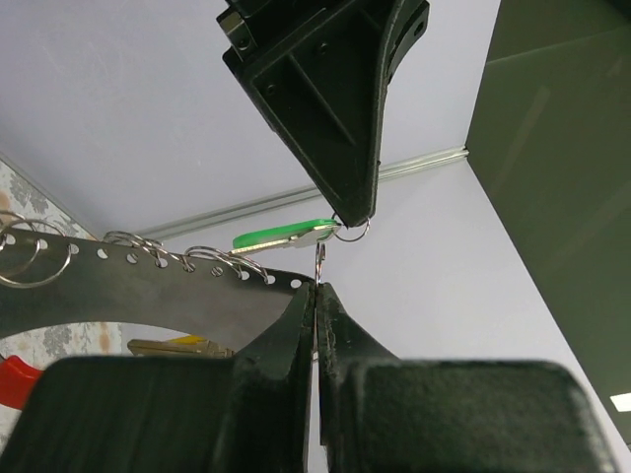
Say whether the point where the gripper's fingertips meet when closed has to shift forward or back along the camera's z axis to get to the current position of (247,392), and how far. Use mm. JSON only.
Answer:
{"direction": "back", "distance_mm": 116}

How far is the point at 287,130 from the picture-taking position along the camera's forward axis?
175 mm

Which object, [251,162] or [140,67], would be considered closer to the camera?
[140,67]

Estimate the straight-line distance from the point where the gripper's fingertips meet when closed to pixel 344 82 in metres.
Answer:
0.096

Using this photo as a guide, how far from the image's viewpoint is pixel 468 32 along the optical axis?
2.420 ft

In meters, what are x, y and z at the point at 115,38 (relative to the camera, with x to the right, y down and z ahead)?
(-0.313, -0.311, 0.587)

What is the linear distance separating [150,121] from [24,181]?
0.240 m

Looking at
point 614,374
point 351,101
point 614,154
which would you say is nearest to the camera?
point 351,101

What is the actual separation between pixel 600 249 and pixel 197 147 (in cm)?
137.9

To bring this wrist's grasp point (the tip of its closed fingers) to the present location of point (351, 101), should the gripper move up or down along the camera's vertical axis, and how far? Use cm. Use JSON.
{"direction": "up", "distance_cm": 8.2}

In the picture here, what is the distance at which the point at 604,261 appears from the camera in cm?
132.3

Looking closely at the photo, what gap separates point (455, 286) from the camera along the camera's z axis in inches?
34.28

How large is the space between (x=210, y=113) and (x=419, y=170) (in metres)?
0.560

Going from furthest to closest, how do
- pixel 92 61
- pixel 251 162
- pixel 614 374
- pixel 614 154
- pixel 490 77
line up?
pixel 490 77 → pixel 614 154 → pixel 614 374 → pixel 251 162 → pixel 92 61

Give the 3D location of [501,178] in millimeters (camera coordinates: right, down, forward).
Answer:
(718, -245, 1511)

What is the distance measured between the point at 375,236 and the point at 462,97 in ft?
1.251

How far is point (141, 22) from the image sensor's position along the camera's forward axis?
1.893 feet

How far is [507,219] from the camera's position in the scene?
1429 mm

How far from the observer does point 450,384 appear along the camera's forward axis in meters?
0.033

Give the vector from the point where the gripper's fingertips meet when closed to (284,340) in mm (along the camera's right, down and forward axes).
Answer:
(-7, 4, -61)

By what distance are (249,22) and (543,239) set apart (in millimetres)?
1487

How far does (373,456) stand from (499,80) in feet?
6.750

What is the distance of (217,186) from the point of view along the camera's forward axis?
36.10 inches

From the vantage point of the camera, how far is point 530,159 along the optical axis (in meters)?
1.540

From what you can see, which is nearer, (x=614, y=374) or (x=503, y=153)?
(x=614, y=374)

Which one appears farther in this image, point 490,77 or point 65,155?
point 490,77

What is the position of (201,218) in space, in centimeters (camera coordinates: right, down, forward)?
(-30.1, -5.8, 98.9)
